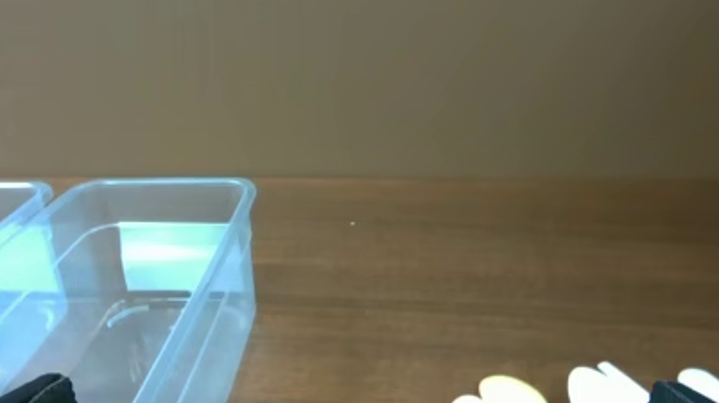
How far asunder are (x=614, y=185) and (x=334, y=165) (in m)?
0.29

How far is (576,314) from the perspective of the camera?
1.328ft

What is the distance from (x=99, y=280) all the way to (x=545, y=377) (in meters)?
0.31

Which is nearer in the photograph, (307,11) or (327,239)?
(327,239)

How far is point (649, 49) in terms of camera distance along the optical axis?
54.0 centimetres

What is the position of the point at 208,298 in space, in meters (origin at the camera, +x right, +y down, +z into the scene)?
(-0.079, 0.051, 0.305)

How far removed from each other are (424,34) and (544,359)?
1.065ft

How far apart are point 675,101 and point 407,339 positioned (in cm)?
37.5

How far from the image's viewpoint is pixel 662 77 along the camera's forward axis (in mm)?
551

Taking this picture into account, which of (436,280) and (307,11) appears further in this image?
(307,11)

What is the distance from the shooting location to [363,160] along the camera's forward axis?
24.58 inches

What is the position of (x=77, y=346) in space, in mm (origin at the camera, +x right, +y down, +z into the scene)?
(-189, 97, 390)

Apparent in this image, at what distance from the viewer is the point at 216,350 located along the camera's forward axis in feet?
1.05

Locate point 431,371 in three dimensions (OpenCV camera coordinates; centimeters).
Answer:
(4.4, 10.5, 36.1)

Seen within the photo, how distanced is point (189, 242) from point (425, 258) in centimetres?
18.7

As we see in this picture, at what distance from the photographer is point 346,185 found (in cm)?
61.1

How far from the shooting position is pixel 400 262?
0.47 meters

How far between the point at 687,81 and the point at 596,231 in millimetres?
183

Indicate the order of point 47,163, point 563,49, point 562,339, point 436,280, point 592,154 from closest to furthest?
point 562,339 → point 436,280 → point 563,49 → point 592,154 → point 47,163

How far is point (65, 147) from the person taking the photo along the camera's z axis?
0.66 m

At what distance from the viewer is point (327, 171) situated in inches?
24.98

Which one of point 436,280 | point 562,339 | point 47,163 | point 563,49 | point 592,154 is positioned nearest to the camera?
point 562,339

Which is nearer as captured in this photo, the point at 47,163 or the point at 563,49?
the point at 563,49
